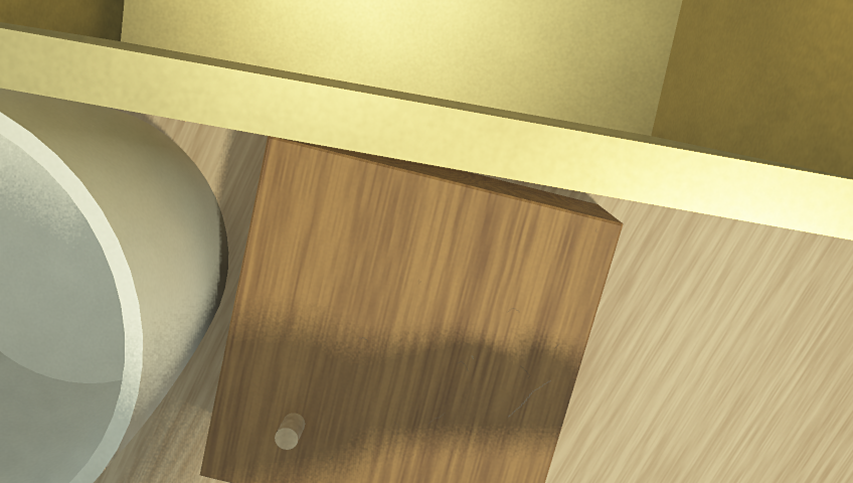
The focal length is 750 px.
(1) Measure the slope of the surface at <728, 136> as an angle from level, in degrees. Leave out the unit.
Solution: 90
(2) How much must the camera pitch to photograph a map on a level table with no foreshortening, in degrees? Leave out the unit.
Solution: 11
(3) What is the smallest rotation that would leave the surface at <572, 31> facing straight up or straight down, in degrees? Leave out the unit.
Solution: 0
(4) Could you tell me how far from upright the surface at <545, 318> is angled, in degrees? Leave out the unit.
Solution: 90
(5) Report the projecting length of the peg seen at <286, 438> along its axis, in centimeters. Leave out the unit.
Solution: 0.8
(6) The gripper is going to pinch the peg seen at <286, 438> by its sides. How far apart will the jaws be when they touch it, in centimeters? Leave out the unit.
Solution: 0.5
